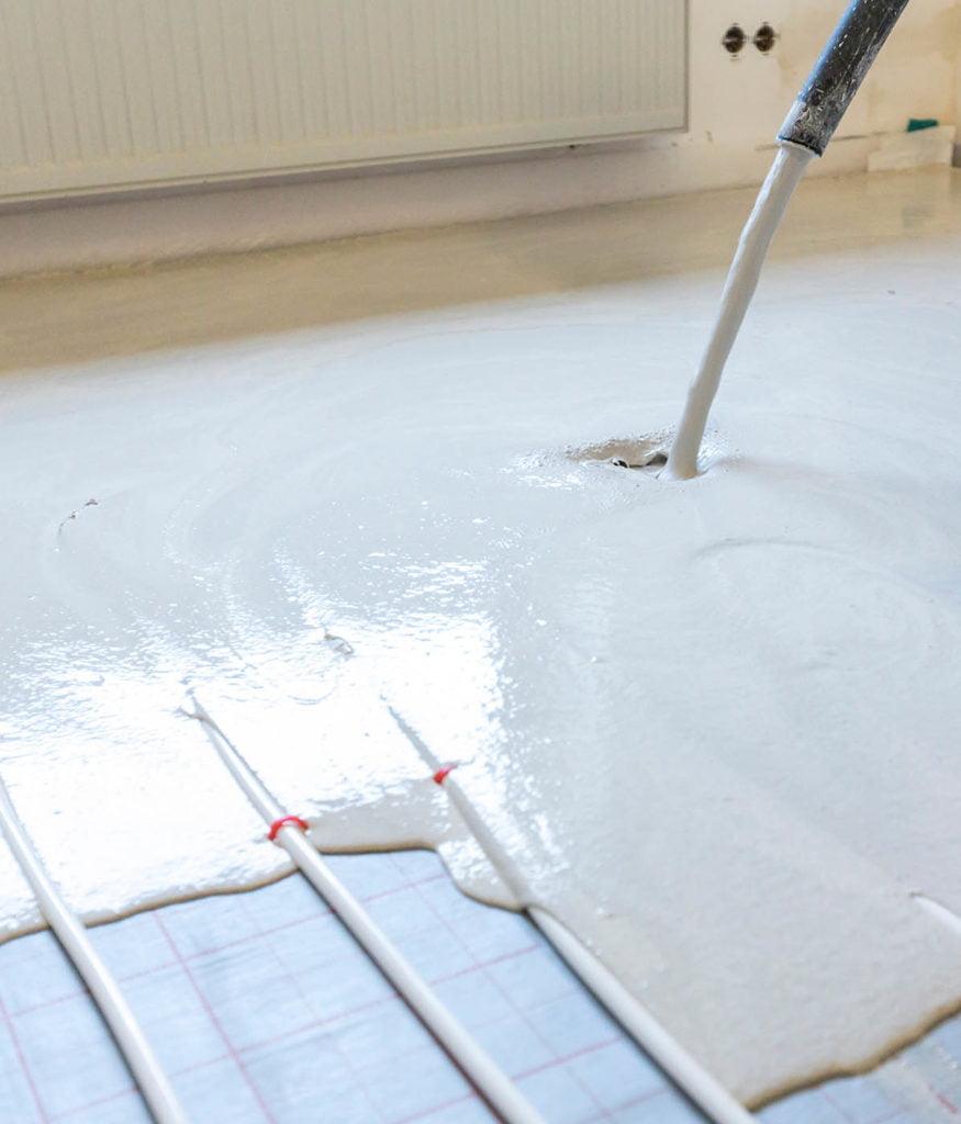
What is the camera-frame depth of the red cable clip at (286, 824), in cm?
80.2
